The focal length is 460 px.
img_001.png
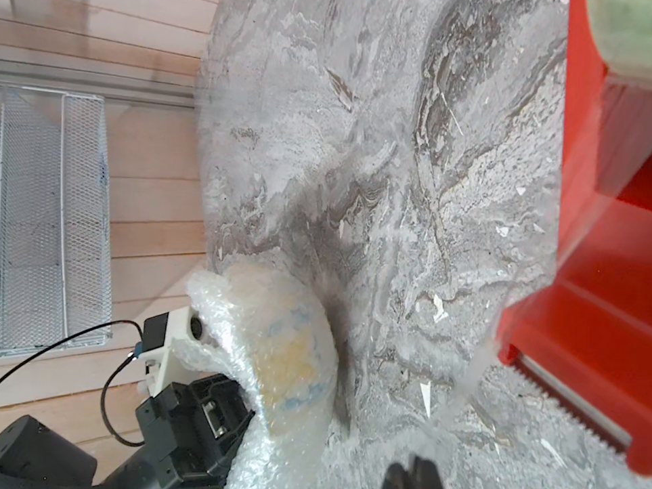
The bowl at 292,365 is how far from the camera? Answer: That's 29.9 cm.
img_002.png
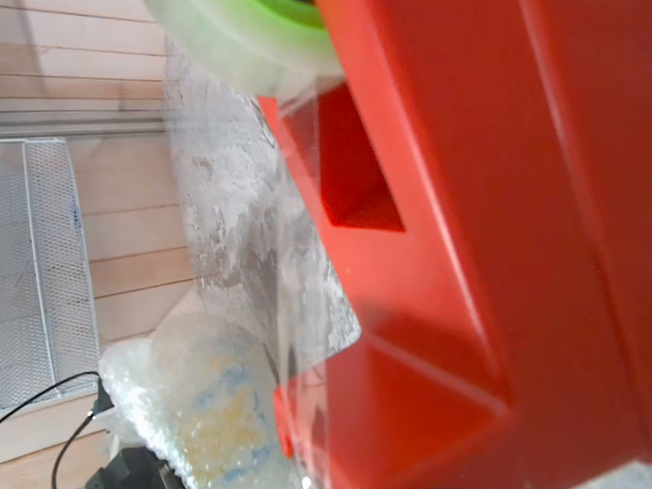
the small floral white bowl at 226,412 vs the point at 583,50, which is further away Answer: It's the small floral white bowl at 226,412.
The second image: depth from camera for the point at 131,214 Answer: Somewhere near 81.8 cm.
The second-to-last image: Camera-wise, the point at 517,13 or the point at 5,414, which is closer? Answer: I'd say the point at 517,13.
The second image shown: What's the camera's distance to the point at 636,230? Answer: Close to 6.8 cm.
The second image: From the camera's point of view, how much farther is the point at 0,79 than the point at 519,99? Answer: By about 65.6 cm.
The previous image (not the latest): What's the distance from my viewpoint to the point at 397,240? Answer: It's roughly 27.4 cm from the lens.
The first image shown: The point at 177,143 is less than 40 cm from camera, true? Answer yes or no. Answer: No
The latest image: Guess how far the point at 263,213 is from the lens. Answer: It's roughly 34.6 cm from the lens.
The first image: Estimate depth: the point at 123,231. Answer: About 80.1 cm.
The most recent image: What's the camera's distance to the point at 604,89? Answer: Close to 6.4 cm.
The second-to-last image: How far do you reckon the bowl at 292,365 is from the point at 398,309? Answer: It comes to 7.6 cm.
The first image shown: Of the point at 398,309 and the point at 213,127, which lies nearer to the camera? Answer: That's the point at 398,309.
